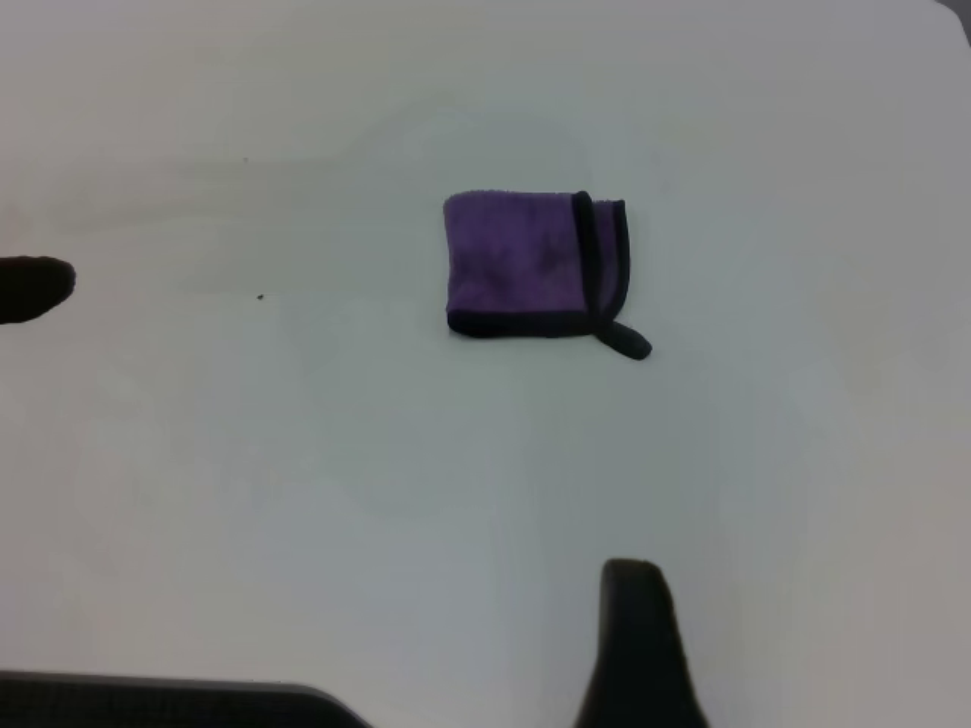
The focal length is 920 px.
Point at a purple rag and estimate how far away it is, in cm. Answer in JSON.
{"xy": [540, 258], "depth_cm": 59.9}
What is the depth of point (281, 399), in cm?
55.3
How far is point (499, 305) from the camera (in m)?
0.574
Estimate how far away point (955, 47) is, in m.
0.721
